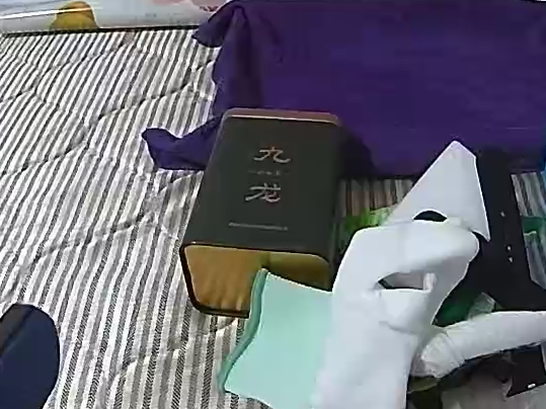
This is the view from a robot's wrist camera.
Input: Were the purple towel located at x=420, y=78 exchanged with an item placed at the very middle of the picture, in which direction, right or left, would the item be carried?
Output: Right
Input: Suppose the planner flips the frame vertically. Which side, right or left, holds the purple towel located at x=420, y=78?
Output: Right
